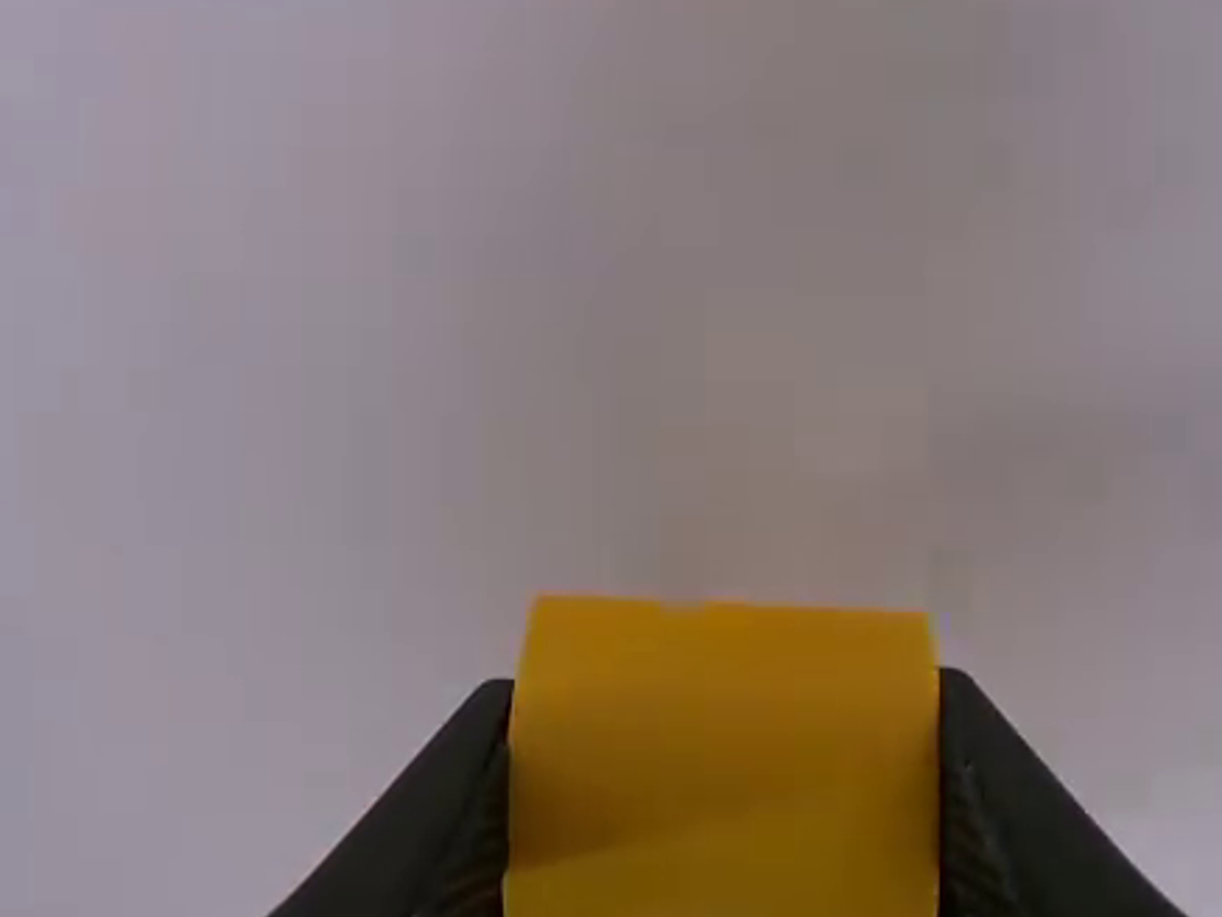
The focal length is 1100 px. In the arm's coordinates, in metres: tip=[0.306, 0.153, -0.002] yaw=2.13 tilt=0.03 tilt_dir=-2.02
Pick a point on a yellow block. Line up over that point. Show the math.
Yellow block: pixel (720, 703)
Spot straight below the gripper: (716, 736)
Error right in the image: about 0.001 m
Error up in the image: about 0.013 m
Image right, in the arm's axes = (cos(yaw), sin(yaw)) = (cos(2.13), sin(2.13)) = (-0.531, 0.848)
Image up, in the arm's axes = (-sin(yaw), cos(yaw)) = (-0.848, -0.531)
Move = error right * image right + error up * image up = 0.001 * (-0.531, 0.848) + 0.013 * (-0.848, -0.531) = (-0.012, -0.006) m
Target = tip + move = (0.306, 0.153) + (-0.012, -0.006) = (0.294, 0.147) m
Length of the move = sqrt((-0.012)^2 + (-0.006)^2) = 0.013 m
Already lined up (within 0.02 m)? 0.013 < 0.02, so yes
